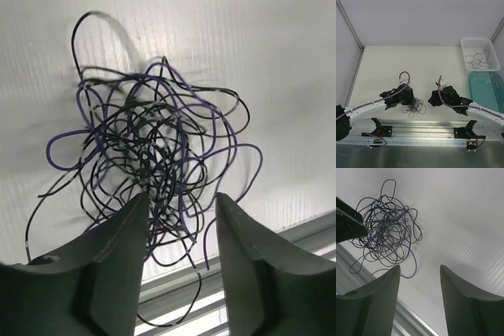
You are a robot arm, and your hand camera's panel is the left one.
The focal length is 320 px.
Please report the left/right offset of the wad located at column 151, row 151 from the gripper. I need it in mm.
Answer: Left: 20 mm
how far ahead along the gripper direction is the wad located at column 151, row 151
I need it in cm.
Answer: Around 5.9 cm
